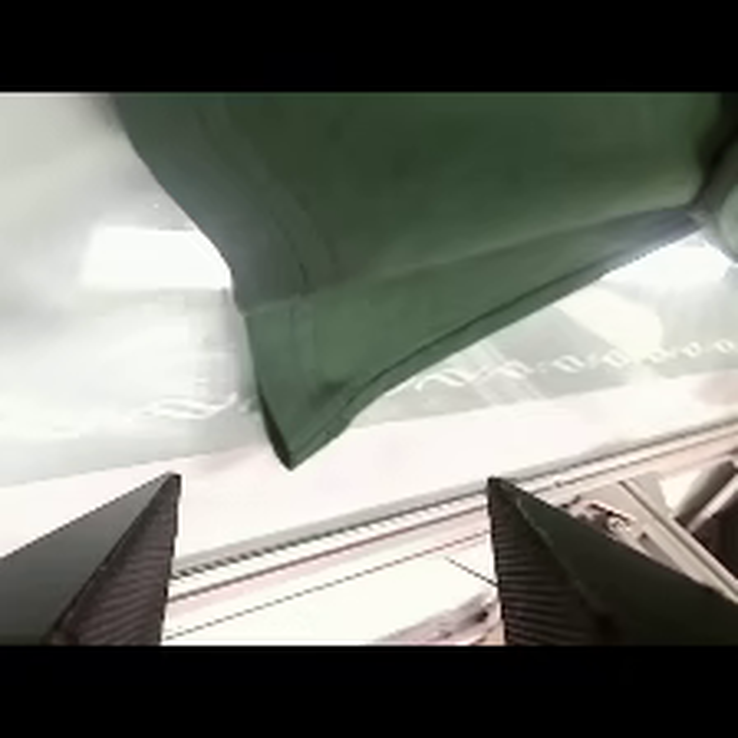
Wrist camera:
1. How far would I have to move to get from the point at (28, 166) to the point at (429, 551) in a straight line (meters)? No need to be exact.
0.28
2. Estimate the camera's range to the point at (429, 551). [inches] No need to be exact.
15
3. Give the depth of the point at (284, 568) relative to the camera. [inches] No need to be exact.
12
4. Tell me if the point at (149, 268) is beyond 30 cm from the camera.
No
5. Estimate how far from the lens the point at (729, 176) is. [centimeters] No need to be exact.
29
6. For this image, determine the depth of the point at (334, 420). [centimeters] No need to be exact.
26
